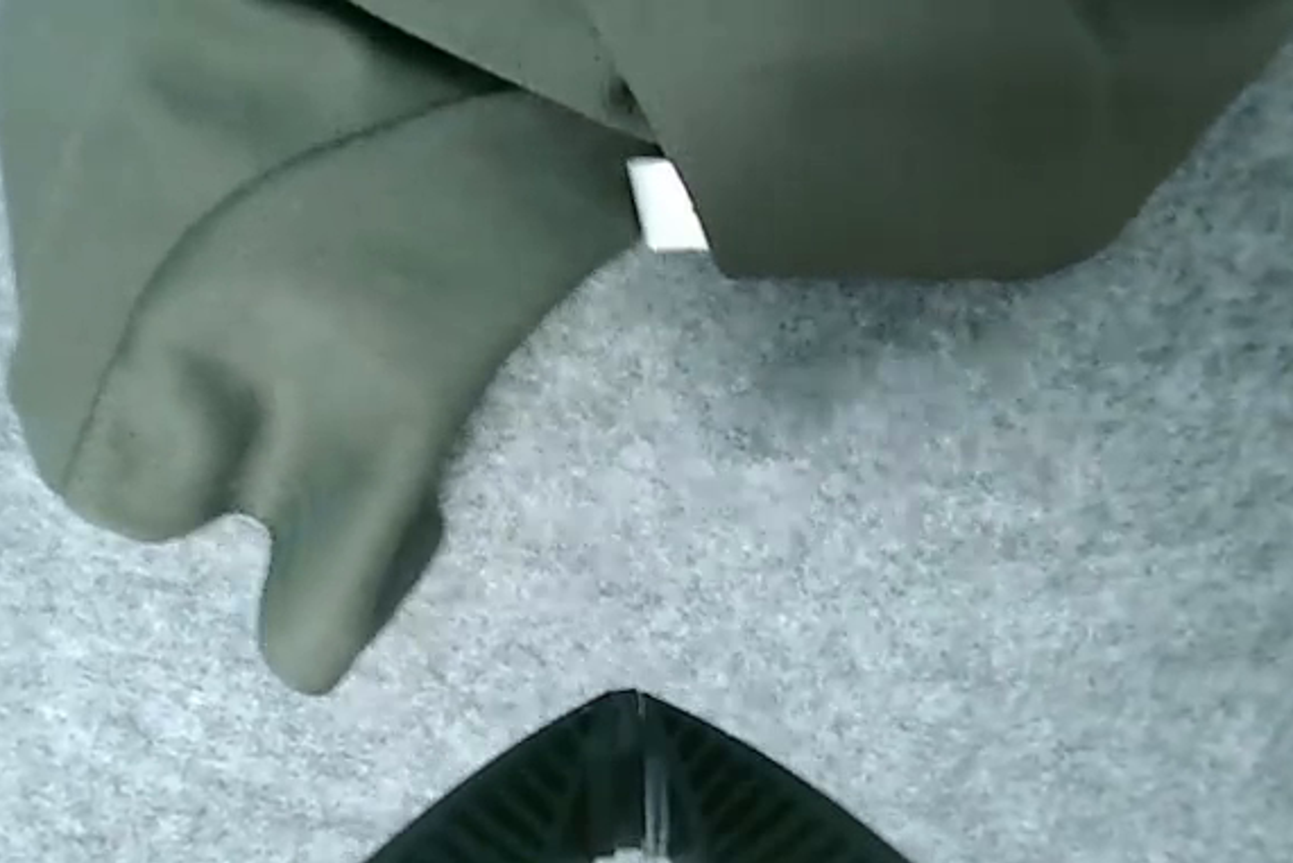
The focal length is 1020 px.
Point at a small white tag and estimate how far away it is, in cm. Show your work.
Location: (662, 204)
Opposite edges: (644, 157), (680, 253)
Size in pixels = sqrt((680 - 644)^2 + (253 - 157)^2) = 103 px
Physical size ≈ 1.4 cm
Depth = focal length * physical size / size in pixels = 1020 * 1.4 / 103 = 13.9 cm
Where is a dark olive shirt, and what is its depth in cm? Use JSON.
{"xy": [275, 340], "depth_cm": 13.1}
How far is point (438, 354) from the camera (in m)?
0.128
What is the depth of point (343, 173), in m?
0.122
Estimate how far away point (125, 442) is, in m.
0.149
